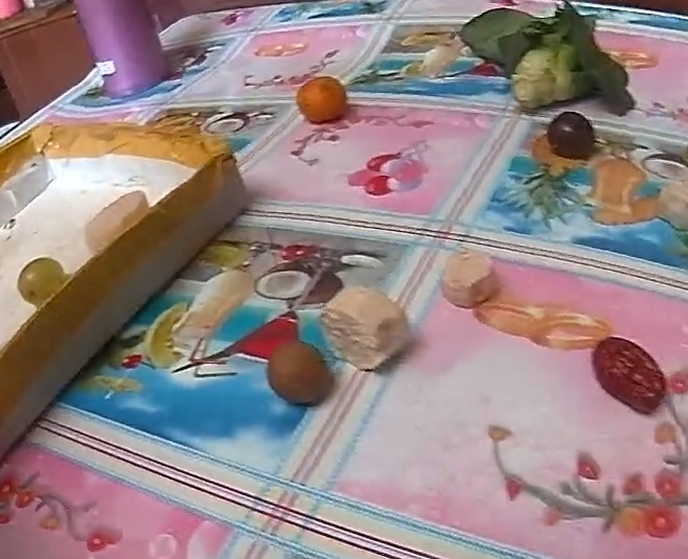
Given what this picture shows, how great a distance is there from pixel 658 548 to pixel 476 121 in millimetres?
286

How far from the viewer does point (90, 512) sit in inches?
7.93

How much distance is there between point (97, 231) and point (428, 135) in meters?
0.195

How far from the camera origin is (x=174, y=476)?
208 mm

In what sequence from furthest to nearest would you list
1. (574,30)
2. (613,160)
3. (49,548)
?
(574,30) > (613,160) > (49,548)

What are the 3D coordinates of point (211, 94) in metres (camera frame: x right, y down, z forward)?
(-0.105, -0.155, 0.506)

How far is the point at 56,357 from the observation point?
242 mm

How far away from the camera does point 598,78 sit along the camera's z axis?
363 mm

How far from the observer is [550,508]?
0.176 m

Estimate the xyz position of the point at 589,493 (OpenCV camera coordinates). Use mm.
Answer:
(75, 62, 177)

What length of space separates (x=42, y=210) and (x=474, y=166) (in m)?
0.269

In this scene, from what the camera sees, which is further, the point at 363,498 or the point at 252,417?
the point at 252,417

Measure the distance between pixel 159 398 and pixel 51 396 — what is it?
0.049 meters

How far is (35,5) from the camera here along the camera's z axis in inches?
63.70

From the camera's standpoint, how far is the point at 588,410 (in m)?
0.203

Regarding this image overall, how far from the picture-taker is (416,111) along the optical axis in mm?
408

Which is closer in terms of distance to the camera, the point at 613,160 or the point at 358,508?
the point at 358,508

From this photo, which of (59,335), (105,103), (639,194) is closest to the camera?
(59,335)

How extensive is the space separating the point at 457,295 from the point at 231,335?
92 mm

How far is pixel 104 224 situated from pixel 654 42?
407 millimetres

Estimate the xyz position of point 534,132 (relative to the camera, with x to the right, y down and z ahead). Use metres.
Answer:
(0.111, -0.091, 0.365)

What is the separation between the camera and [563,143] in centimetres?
33.1

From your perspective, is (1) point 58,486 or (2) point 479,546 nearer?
(2) point 479,546
